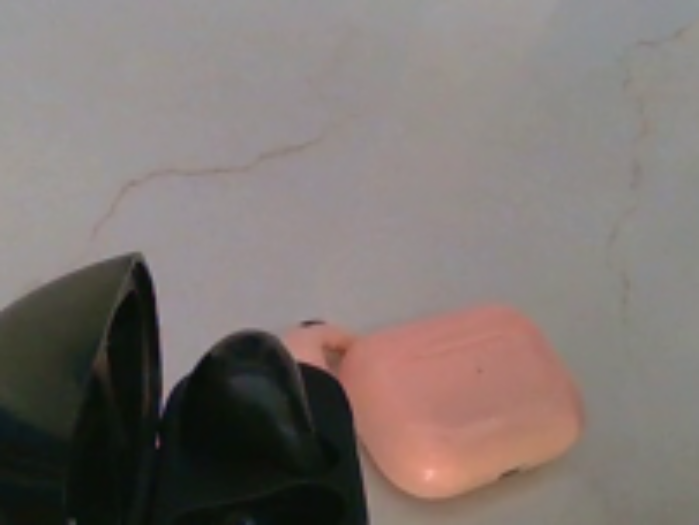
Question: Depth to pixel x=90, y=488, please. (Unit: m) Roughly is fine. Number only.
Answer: 0.07

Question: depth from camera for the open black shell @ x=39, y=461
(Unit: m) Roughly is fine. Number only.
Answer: 0.06

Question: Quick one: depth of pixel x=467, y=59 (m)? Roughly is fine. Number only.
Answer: 0.36

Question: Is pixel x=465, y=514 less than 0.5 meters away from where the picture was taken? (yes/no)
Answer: Yes.

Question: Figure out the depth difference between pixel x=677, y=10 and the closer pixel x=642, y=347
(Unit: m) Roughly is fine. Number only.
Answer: 0.17

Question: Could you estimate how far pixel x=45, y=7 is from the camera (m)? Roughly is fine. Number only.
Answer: 0.30

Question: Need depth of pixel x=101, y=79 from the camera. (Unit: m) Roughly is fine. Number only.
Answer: 0.28

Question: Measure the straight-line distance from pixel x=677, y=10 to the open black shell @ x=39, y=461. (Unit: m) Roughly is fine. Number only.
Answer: 0.44

